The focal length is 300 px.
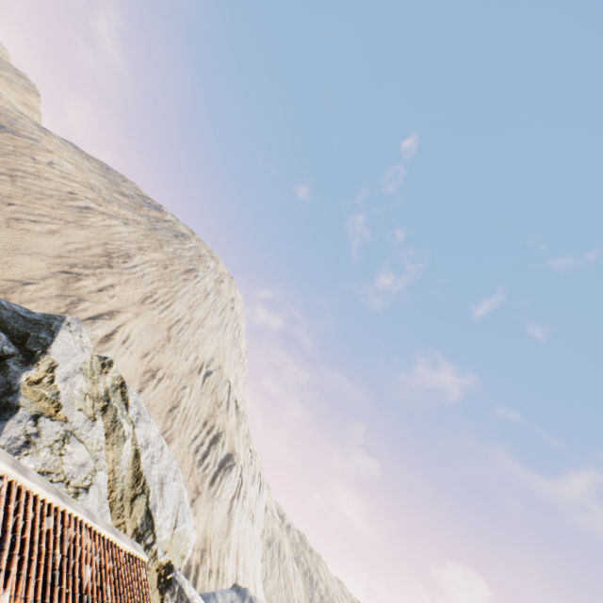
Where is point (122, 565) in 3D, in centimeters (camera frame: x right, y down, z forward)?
(-368, 542, 618)

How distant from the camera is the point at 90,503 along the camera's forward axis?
10289 mm

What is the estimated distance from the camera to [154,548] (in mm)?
12094

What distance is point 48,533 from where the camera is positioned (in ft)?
14.6

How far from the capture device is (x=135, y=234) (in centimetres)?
5097

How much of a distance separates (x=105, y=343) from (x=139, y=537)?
2415 centimetres

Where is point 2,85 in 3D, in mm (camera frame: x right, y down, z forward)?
(-68275, -49351, 68812)

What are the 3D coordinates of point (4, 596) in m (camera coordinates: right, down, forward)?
(-3.28, 3.26, 3.33)

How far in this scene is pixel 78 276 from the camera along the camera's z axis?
3297cm

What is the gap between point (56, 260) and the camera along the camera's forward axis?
32469 millimetres

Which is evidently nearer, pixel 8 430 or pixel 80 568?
pixel 80 568

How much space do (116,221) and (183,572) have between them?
150ft

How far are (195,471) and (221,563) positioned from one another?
9.20 meters

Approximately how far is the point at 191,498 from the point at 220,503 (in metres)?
5.07

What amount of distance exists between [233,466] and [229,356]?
30.5 meters

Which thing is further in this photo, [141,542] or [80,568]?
[141,542]

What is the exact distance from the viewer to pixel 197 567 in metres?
27.4

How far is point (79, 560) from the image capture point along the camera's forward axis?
194 inches

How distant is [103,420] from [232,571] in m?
30.3

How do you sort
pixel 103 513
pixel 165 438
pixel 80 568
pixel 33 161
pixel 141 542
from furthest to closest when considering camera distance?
pixel 33 161 > pixel 165 438 > pixel 141 542 > pixel 103 513 > pixel 80 568

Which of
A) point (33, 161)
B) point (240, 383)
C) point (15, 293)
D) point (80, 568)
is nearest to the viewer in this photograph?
point (80, 568)

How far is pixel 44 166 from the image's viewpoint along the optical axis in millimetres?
40812

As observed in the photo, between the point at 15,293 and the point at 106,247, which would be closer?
the point at 15,293
